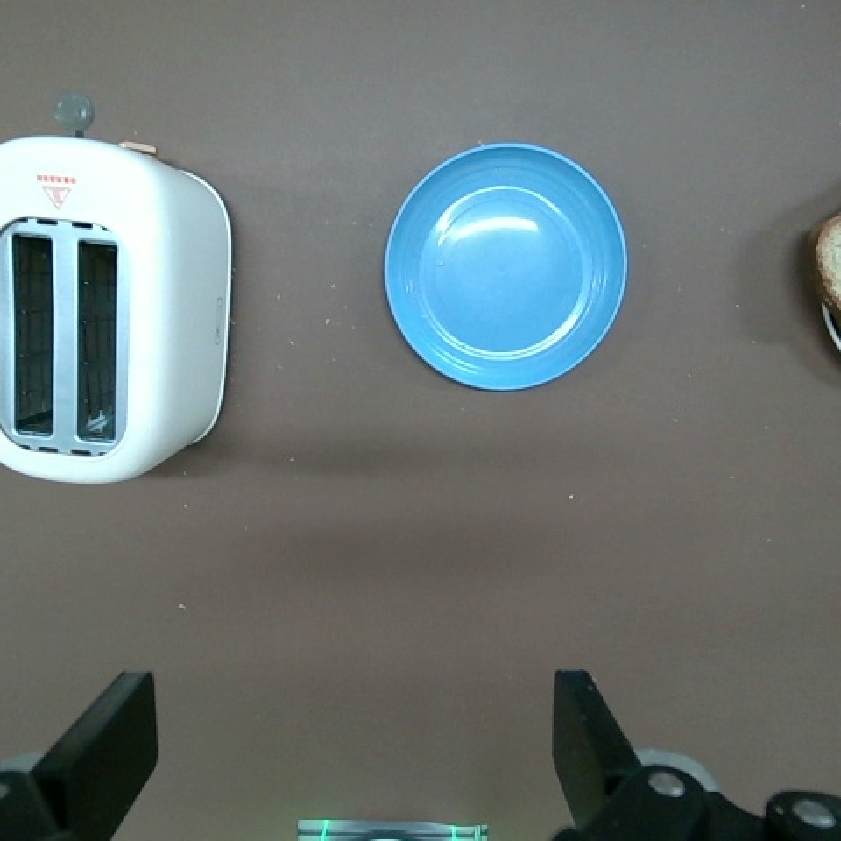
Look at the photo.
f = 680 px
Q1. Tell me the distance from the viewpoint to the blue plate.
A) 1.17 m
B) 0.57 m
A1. B) 0.57 m

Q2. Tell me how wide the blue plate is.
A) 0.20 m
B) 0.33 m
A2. A) 0.20 m

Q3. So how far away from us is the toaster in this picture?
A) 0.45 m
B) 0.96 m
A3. A) 0.45 m

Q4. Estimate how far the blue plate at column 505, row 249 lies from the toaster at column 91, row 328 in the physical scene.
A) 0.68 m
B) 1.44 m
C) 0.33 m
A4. C) 0.33 m

